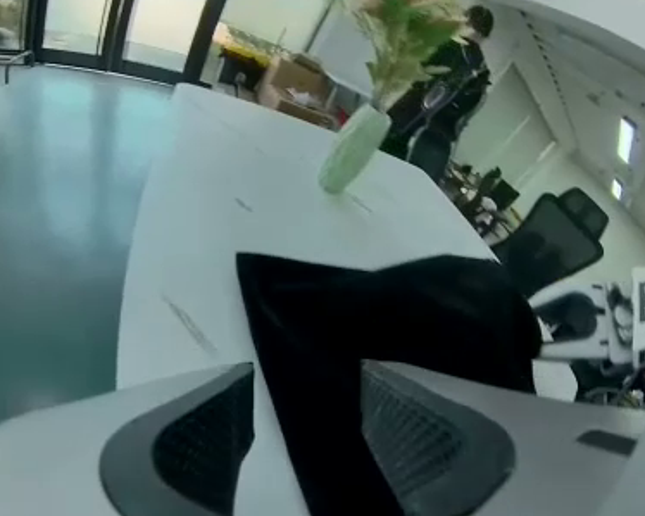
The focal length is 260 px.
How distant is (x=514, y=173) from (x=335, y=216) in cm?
573.4

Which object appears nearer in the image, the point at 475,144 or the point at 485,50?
the point at 485,50

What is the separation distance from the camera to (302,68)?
1809 mm

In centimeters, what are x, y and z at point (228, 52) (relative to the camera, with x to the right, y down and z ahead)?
(-77.8, -170.1, 171.7)

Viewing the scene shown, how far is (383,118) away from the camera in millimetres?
293

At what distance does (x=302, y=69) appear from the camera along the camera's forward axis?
1.818 meters

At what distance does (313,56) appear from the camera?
6.766 feet

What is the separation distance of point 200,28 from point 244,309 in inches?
107.81

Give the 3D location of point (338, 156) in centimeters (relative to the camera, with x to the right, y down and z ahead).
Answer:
(2.2, -13.1, 31.9)

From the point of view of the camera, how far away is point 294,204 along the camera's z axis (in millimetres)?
301

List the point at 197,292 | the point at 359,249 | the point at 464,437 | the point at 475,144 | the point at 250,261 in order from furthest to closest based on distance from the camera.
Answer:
the point at 475,144, the point at 359,249, the point at 250,261, the point at 197,292, the point at 464,437

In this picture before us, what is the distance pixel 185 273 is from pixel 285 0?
2823mm

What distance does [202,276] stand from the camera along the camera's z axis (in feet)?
0.596

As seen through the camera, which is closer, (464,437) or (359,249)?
(464,437)

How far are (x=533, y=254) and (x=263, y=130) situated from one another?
1.636 metres

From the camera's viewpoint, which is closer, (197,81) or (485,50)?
(197,81)

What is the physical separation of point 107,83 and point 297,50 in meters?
1.817

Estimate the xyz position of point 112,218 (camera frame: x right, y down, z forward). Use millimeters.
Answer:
(-941, -164, 968)

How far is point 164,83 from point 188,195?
2.724 m

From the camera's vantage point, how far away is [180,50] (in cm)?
179.6

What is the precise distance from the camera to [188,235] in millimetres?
198

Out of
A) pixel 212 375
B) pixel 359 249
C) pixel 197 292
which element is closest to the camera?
pixel 212 375

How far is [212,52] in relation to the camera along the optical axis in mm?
1882
